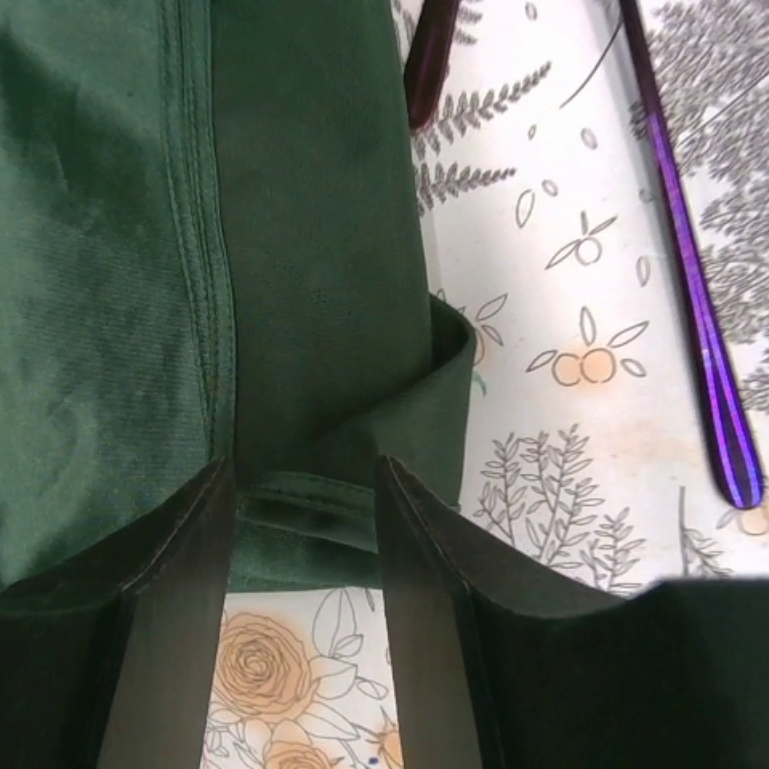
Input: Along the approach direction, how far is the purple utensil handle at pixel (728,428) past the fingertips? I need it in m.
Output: 0.018 m
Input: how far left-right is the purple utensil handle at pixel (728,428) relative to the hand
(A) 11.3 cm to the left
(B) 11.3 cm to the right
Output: B
